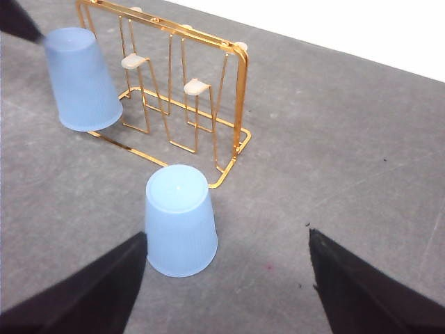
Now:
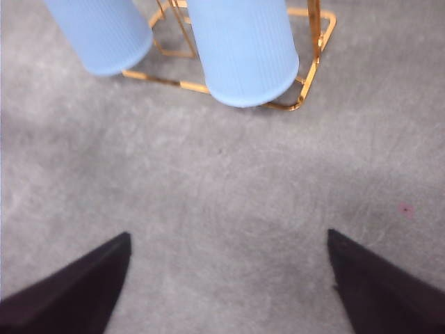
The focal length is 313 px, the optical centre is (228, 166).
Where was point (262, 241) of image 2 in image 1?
[173, 277]
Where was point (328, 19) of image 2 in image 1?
[246, 134]
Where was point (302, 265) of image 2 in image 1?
[197, 297]
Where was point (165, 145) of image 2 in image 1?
[111, 193]
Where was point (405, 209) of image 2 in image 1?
[269, 267]
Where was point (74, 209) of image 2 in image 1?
[17, 231]
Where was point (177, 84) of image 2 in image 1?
[130, 149]
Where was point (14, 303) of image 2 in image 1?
on the gripper
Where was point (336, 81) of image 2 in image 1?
[243, 175]
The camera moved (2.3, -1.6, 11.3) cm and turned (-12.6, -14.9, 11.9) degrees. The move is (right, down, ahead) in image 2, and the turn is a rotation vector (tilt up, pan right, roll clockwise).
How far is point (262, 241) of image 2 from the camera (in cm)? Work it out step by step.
In image 1: (173, 277)
Lens distortion: small
Corrected for the turn = (173, 277) rotated by (12.6, 14.9, -11.9) degrees = (271, 204)
Disparity in y = 204 - 241 = -37 px
Pixels from centre = 204 - 166 = 38 px
Depth = (focal length × move down - pixels from centre × move ahead) / disparity = (313 × (-1.6) - 38 × 11.3) / (-37) = (-500.8 - 429.4) / (-37) = -930.2 / (-37) = 25.1 cm
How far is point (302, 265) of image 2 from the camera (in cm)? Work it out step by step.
In image 1: (197, 297)
Lens distortion: small
Corrected for the turn = (197, 297) rotated by (12.6, 14.9, -11.9) degrees = (298, 219)
Disparity in y = 219 - 265 = -46 px
Pixels from centre = 219 - 166 = 53 px
Depth = (focal length × move down - pixels from centre × move ahead) / disparity = (313 × (-1.6) - 53 × 11.3) / (-46) = (-500.8 - 598.9) / (-46) = -1099.7 / (-46) = 23.9 cm
